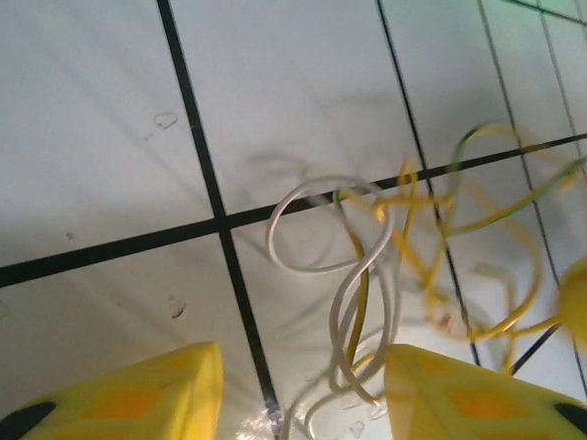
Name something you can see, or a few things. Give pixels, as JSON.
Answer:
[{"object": "cables", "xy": [344, 312]}]

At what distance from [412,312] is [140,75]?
12.1 centimetres

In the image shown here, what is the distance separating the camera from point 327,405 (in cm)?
11.9

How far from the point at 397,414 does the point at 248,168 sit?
0.246ft

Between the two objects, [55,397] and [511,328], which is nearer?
[55,397]

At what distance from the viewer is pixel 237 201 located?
113mm

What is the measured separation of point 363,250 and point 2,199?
104 mm

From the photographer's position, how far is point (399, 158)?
0.160 m

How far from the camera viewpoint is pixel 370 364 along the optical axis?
0.431ft

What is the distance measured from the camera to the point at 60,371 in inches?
3.20

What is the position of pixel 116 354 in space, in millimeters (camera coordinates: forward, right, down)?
(88, -40, 30)

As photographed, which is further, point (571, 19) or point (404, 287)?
point (571, 19)

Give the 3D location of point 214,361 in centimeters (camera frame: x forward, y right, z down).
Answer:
(8.5, -1.7, 3.1)

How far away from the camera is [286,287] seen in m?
0.117

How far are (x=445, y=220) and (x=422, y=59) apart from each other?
3.01 inches

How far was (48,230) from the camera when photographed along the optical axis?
3.31 inches

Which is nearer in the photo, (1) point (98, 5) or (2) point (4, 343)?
(2) point (4, 343)

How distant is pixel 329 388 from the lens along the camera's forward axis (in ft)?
0.393
